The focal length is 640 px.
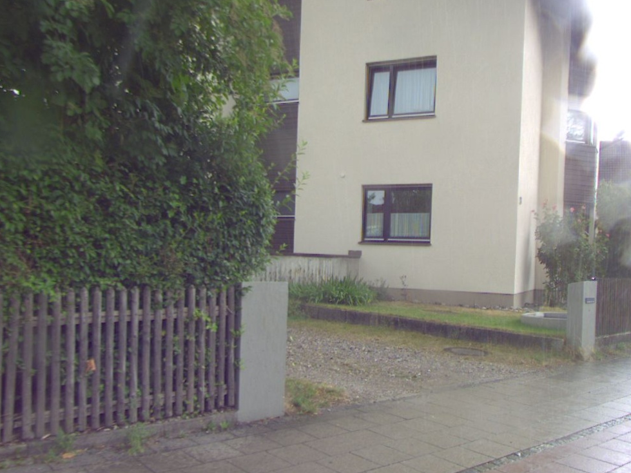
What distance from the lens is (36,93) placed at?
467 cm

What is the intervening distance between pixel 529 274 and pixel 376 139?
502 cm

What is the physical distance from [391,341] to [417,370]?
209 cm

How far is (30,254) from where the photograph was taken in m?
4.43

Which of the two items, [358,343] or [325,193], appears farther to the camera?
[325,193]

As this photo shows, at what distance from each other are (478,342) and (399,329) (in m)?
1.38

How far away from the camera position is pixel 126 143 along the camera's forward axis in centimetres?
499

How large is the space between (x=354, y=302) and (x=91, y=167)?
28.7 feet

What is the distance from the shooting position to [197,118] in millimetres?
6045

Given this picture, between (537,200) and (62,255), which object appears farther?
(537,200)

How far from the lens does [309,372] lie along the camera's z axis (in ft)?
23.8

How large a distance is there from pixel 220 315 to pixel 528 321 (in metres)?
7.15

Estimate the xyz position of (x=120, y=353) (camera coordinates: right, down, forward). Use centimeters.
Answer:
(-145, 84, 470)

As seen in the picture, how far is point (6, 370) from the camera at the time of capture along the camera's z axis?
4585 mm

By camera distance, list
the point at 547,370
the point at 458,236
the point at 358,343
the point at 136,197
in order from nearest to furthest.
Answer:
the point at 136,197 → the point at 547,370 → the point at 358,343 → the point at 458,236

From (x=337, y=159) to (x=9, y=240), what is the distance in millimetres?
12424

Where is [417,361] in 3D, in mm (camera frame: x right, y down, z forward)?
(1391, 1644, 8638)

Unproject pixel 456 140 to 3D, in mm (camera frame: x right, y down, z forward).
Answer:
(3259, -2131, 15014)

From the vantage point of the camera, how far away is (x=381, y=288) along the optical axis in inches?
560

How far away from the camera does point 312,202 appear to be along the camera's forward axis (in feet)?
54.3

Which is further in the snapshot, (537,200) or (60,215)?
(537,200)

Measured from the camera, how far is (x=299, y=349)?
8988 millimetres

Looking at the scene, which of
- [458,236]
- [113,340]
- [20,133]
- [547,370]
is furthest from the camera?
[458,236]
